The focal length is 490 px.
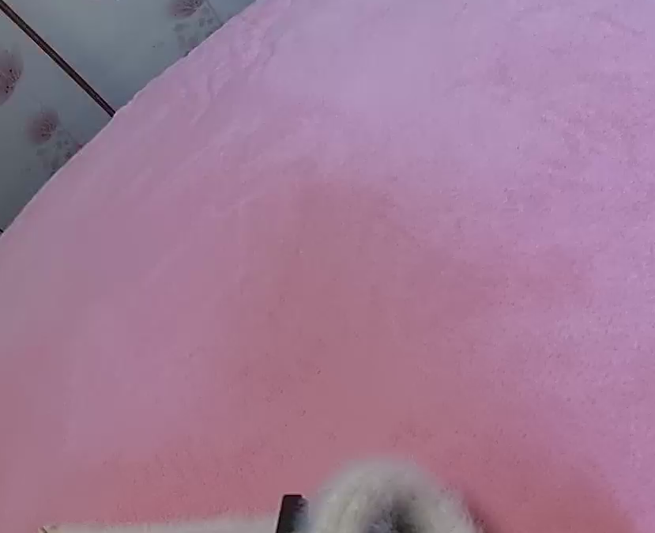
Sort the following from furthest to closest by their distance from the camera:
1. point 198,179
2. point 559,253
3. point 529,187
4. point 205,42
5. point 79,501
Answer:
point 205,42 → point 198,179 → point 79,501 → point 529,187 → point 559,253

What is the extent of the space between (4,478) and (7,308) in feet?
1.21

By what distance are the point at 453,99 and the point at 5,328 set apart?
1.862 ft

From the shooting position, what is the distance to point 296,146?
306mm

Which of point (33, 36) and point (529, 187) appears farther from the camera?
point (33, 36)

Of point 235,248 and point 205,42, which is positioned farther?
point 205,42

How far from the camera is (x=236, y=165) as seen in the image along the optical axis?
344mm

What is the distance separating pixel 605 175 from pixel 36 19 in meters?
1.91

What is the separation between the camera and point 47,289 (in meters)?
0.47

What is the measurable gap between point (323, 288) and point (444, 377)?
0.241ft

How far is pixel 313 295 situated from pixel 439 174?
7.7 cm

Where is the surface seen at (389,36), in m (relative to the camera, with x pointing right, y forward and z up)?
(0.048, 0.356, 0.188)

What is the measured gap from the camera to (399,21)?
0.37 m

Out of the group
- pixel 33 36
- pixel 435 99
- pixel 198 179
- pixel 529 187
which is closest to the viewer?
pixel 529 187

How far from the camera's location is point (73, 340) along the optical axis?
0.33 metres

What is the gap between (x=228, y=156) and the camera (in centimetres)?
36.6

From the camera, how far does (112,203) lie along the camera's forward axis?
1.657ft

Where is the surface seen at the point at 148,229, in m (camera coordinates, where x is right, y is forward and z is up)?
(-0.142, 0.372, 0.034)

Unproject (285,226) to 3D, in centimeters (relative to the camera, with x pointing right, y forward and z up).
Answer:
(-2.1, 24.8, 2.1)

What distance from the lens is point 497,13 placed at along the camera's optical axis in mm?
296

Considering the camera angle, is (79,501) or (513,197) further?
(79,501)

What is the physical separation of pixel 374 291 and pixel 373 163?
8.6 centimetres

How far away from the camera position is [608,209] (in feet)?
0.49
